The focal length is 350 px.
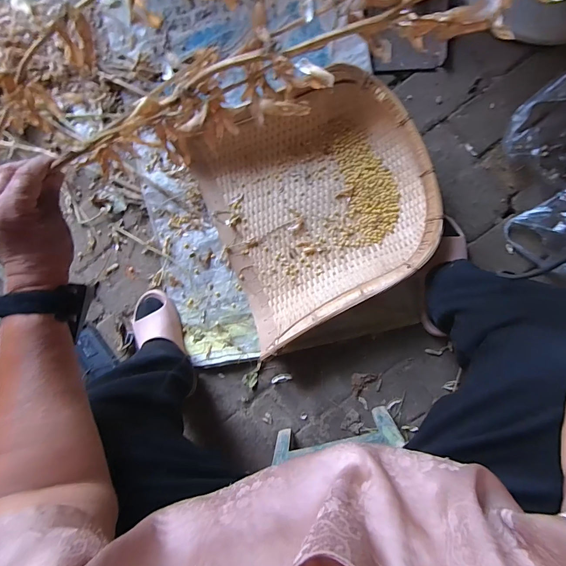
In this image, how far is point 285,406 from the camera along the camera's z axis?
77.6 centimetres

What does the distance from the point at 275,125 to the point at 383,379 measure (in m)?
0.57

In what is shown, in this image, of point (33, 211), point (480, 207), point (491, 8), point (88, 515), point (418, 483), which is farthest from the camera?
point (480, 207)

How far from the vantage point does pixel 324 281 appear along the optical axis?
0.72m

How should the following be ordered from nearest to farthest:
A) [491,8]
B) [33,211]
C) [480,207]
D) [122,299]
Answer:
[491,8] → [33,211] → [480,207] → [122,299]

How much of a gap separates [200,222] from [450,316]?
0.53m

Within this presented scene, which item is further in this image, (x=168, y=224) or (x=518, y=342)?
(x=168, y=224)

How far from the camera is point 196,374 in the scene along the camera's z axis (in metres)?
0.78

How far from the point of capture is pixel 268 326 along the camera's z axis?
2.386 feet

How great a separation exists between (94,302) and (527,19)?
104.9cm

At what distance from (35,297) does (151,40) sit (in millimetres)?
725

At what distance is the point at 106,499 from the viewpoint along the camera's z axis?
0.32 metres

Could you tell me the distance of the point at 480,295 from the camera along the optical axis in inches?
18.95

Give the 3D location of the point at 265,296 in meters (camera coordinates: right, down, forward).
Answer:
(-0.038, 0.030, 0.750)

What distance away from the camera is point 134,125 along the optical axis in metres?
0.28

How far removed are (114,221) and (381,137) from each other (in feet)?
2.00

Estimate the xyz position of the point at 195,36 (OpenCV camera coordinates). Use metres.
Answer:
(-0.187, -0.526, 0.754)

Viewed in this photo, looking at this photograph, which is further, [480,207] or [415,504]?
[480,207]

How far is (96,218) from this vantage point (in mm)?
796

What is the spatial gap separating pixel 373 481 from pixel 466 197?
64.8 cm

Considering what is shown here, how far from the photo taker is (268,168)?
74.1cm

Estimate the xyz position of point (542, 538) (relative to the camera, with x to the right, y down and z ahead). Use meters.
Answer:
(0.133, 0.131, 0.177)
